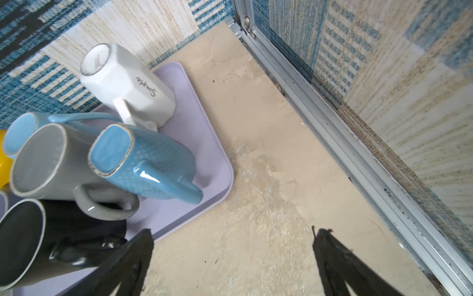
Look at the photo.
Along the image's horizontal axis, which side of the jaws does the teal floral mug at (x=138, y=158) fall on?
A) right
B) left
-> B
Would going 0.14 meters forward leave the gripper's fingertips short of the teal floral mug at (x=138, y=158)?
A) Yes
B) No
-> B
Will the fingertips go beyond the grey mug at (x=51, y=173) if the gripper is pushed forward 0.2 meters?
A) No
B) Yes
-> B
